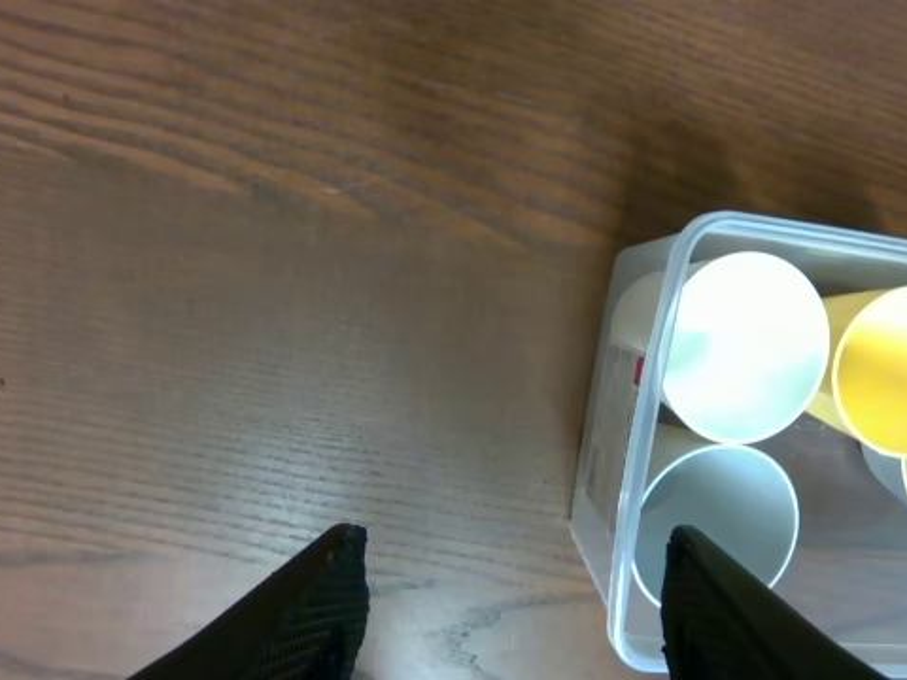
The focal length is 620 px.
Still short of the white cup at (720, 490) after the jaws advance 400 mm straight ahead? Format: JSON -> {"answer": false}
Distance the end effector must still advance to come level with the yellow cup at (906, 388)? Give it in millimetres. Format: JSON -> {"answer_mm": 177}
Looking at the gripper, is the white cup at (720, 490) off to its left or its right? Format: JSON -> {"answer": "right"}
